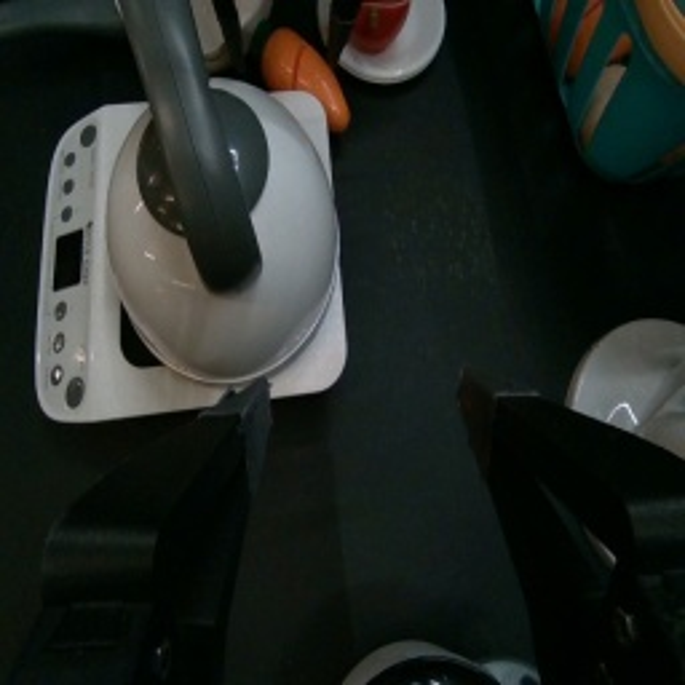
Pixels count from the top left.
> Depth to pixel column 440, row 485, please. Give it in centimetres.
24.3
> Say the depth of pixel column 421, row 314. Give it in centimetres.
26.5
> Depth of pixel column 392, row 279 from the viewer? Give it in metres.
0.270
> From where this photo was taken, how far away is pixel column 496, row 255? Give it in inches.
11.0
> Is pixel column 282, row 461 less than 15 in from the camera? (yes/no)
Yes.
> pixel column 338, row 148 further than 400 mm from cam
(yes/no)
No.
